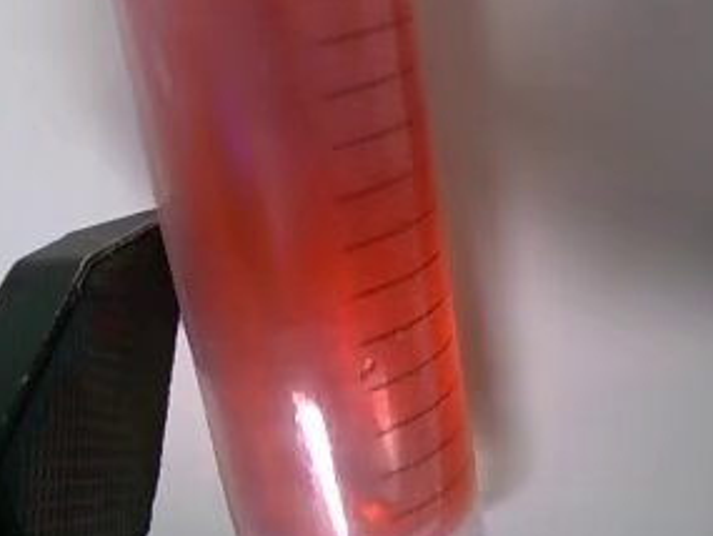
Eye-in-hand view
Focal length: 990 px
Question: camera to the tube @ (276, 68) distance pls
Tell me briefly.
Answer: 79 mm or so.

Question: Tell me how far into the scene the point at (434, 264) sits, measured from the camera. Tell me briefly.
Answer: About 93 mm from the camera.

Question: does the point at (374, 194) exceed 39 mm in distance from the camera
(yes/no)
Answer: yes

